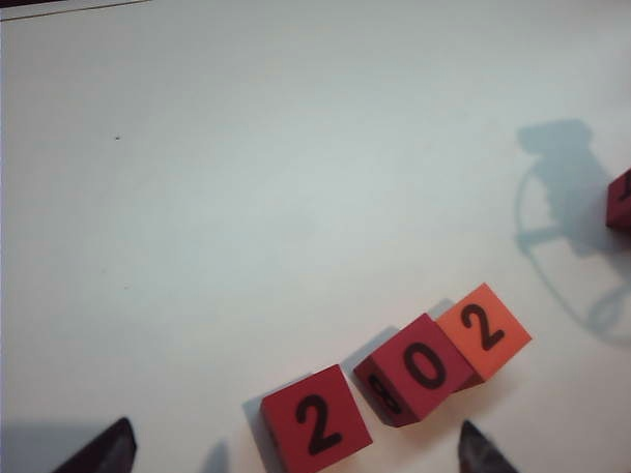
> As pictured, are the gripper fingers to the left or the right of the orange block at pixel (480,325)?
left
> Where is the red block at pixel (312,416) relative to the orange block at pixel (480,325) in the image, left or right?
left
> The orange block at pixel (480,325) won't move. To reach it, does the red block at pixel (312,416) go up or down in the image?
up
